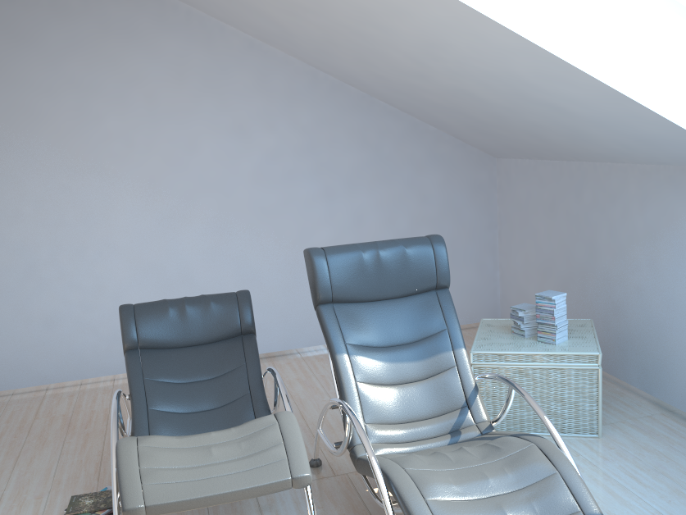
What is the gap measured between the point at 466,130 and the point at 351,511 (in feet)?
10.8

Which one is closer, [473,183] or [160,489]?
[160,489]

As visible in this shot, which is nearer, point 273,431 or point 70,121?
point 273,431

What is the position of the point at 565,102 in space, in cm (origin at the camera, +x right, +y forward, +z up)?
(119, 387, 82)

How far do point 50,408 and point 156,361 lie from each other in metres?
1.82

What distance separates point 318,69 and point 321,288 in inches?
110

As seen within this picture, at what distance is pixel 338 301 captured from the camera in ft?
12.0

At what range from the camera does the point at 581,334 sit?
14.5ft

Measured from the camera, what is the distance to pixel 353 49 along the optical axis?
4712 millimetres

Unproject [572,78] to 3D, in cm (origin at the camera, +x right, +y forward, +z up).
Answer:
(109, 344, 85)

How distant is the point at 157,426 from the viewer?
3594 mm

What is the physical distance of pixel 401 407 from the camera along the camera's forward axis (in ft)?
11.3

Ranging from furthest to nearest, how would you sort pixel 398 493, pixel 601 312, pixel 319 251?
pixel 601 312 > pixel 319 251 > pixel 398 493

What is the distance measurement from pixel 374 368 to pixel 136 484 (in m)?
1.37

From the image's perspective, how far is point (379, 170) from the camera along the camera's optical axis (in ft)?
20.1

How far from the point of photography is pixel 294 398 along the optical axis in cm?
512

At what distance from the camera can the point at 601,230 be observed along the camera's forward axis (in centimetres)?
493

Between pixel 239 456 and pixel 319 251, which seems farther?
pixel 319 251

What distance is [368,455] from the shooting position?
2.77 m

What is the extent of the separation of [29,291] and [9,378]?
2.29ft

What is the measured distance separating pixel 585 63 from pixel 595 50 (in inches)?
3.0

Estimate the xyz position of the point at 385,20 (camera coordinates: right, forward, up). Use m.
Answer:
(0.22, 3.80, 1.23)

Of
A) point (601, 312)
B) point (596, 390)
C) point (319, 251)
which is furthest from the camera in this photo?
point (601, 312)
